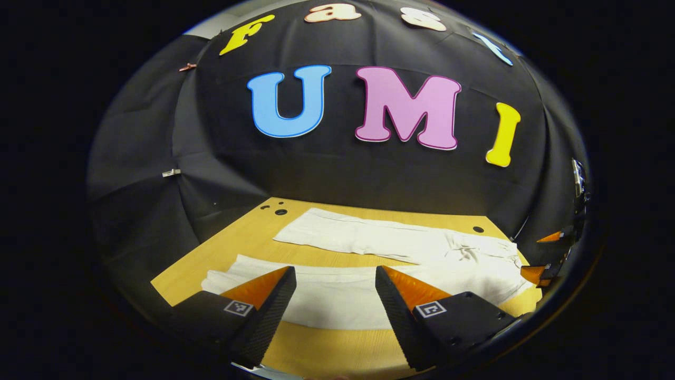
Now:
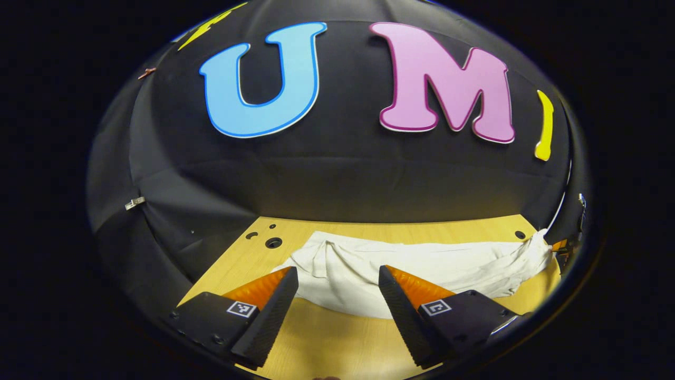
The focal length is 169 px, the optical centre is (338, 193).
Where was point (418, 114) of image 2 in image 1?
[378, 130]
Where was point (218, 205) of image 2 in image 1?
[242, 184]
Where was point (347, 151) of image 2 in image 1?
[336, 152]
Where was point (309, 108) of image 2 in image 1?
[317, 124]
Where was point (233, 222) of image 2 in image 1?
[250, 198]
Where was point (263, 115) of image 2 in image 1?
[290, 124]
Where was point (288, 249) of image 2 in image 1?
[289, 218]
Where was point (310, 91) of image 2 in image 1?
[318, 114]
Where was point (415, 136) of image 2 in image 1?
[378, 143]
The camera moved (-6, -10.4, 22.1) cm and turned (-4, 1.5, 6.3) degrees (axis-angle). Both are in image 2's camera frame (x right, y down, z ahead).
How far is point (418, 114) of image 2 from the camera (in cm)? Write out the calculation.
Match in image 1: (378, 130)
Lens distortion: too large to triangulate
Estimated depth ≈ 26.1 cm
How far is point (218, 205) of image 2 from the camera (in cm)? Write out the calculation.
Match in image 1: (242, 184)
Lens distortion: too large to triangulate
Estimated depth ≈ 53.1 cm
